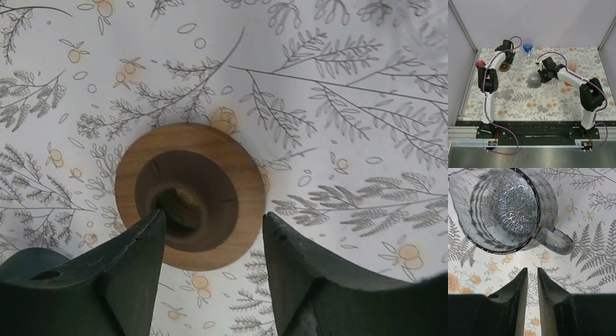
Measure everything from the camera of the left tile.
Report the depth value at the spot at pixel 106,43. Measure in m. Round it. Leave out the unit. 0.19
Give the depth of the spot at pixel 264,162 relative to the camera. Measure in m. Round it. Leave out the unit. 0.19
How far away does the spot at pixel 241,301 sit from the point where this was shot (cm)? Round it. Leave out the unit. 23
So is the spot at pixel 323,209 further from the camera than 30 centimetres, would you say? no
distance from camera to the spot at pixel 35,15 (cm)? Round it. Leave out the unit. 20
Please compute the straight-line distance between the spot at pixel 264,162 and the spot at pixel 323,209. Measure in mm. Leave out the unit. 46
